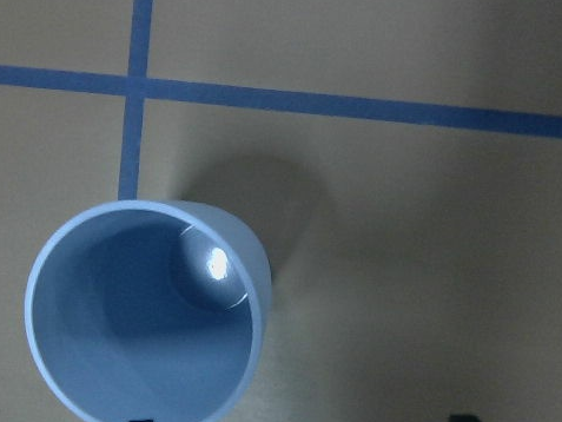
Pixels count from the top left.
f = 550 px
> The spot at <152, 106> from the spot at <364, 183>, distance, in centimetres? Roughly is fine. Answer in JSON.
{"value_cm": 11}
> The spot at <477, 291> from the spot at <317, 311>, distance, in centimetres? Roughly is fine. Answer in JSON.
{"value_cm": 7}
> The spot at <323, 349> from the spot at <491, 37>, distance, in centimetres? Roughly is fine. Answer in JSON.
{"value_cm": 16}
